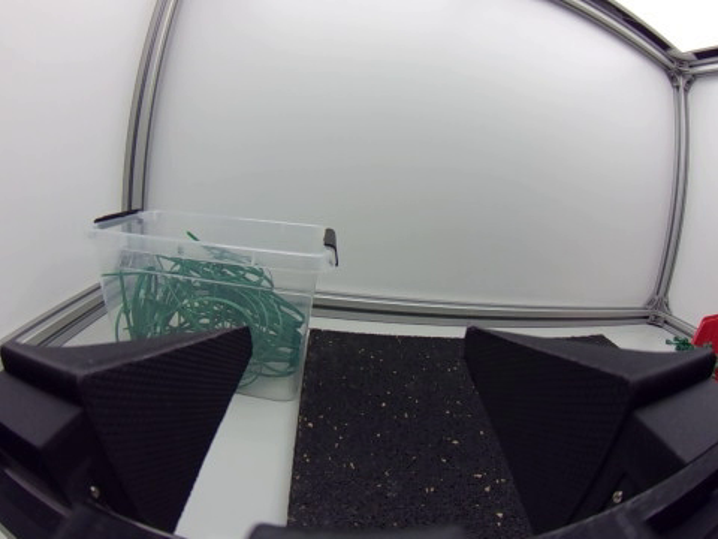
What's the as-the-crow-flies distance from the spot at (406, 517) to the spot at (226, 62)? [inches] 28.3 inches
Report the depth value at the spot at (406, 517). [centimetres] 20.9 centimetres
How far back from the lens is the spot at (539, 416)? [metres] 0.070 metres
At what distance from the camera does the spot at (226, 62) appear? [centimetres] 52.1 centimetres
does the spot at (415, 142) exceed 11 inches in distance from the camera yep
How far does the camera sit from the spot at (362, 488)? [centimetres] 23.7 centimetres
